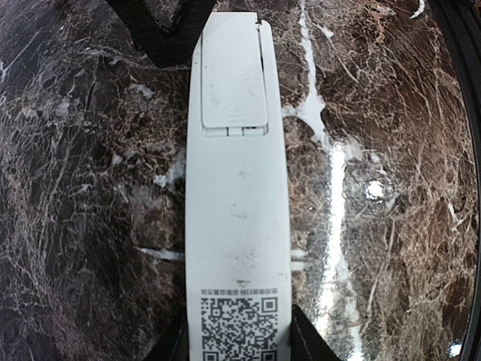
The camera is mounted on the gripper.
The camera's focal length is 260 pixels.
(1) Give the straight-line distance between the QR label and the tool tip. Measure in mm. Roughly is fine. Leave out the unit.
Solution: 18
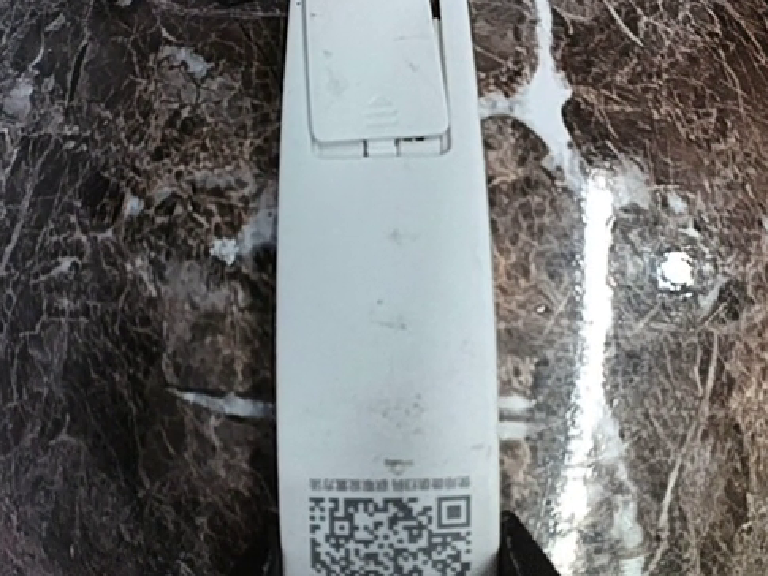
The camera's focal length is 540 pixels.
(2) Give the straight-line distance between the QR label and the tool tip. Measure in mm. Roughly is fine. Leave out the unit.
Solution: 18
